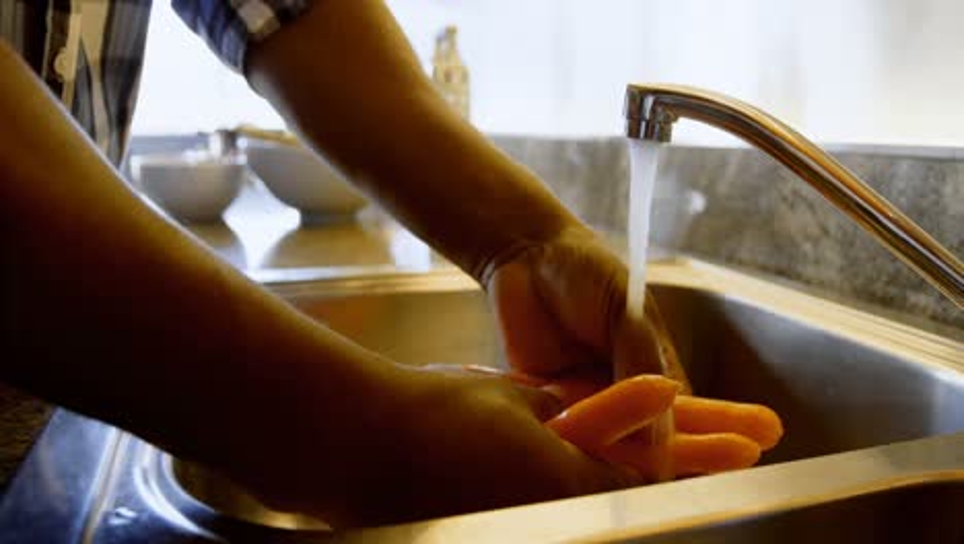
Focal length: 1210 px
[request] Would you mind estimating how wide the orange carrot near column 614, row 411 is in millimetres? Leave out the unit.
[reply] 28
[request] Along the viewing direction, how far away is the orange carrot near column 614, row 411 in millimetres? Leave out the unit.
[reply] 689
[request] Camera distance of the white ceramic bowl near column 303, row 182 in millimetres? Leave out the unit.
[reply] 1636
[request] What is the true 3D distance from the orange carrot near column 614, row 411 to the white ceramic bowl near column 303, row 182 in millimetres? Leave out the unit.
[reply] 1019
